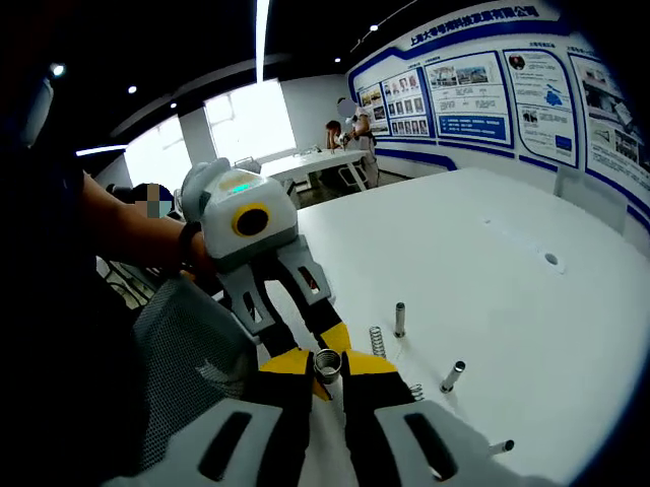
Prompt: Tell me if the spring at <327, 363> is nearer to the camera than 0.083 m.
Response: no

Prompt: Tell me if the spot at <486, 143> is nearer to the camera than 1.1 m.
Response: no

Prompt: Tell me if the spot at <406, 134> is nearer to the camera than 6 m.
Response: yes

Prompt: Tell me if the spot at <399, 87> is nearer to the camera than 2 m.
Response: no

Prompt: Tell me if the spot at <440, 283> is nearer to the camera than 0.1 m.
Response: no

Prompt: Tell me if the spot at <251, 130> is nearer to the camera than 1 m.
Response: no

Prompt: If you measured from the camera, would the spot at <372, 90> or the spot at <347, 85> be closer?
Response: spot at <372, 90>

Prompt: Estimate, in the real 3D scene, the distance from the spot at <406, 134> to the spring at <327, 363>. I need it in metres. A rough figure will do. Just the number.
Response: 3.6

